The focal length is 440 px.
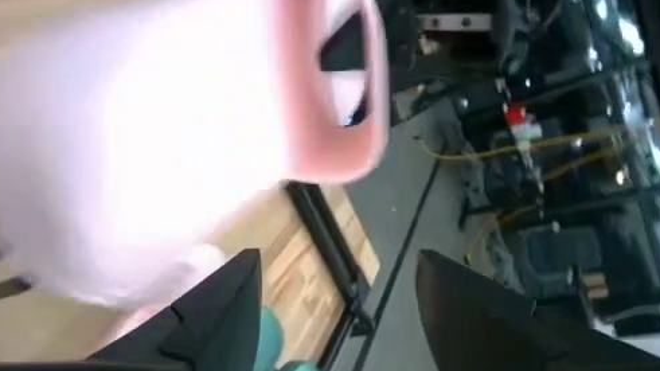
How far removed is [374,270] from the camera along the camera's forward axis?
37.05 inches

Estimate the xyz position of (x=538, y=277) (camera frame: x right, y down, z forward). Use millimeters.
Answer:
(2159, 959, 4625)

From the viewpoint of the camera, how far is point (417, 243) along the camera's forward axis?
347.7 centimetres

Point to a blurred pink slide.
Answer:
(178, 141)

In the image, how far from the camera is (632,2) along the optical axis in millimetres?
3837

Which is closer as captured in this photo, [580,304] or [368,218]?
[368,218]

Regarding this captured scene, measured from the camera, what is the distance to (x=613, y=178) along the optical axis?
166.11 inches

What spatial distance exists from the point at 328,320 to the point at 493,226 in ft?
14.294

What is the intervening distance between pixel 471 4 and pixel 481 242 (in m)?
4.998

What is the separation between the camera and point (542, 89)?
4238mm

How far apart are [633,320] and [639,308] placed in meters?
0.118

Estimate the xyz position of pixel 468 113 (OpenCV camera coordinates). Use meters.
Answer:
(1.373, -0.716, 4.448)

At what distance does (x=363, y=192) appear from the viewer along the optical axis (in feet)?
9.816

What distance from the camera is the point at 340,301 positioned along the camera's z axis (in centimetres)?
82.2

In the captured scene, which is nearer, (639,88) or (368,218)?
(368,218)

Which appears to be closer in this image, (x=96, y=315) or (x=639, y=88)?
(x=96, y=315)

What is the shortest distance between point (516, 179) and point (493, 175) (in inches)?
8.70

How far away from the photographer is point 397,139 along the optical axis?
377.4 cm
